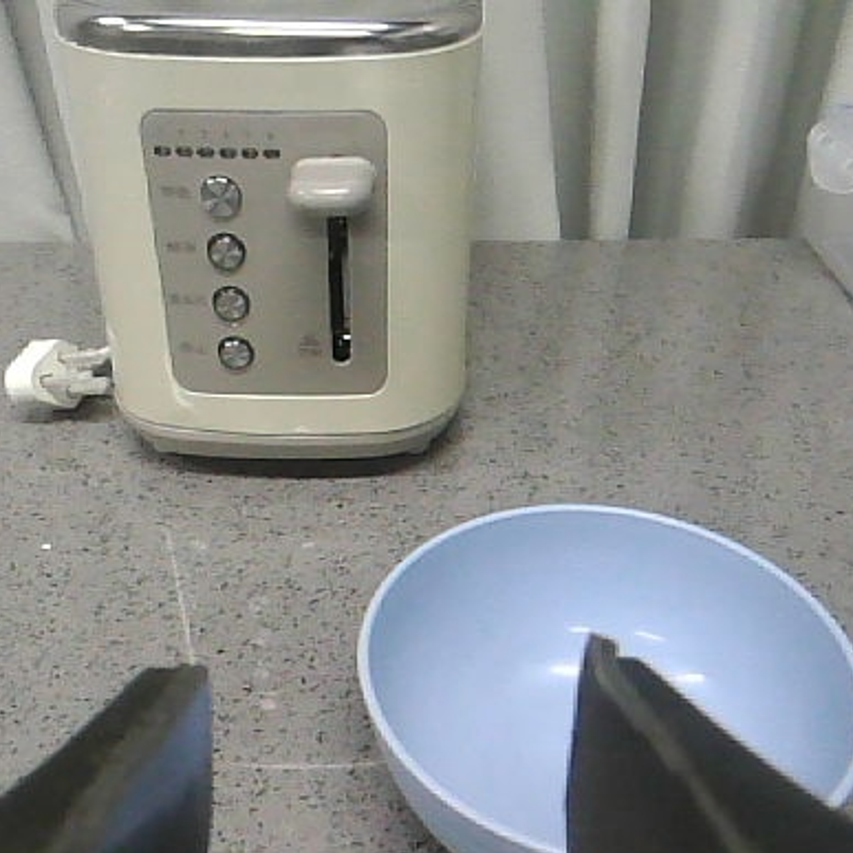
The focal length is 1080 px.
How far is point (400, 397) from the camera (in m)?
0.431
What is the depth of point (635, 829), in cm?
9.9
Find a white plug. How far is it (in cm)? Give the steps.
Pixel: (51, 373)
Endpoints: (58, 340), (58, 406)
Size in the image = 406 - 340 = 66 px
Real size ≈ 3.0 cm
Distance = focal length * real size / size in the image = 1080 * 3.0 / 66 = 49.1 cm
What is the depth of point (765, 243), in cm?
66.0
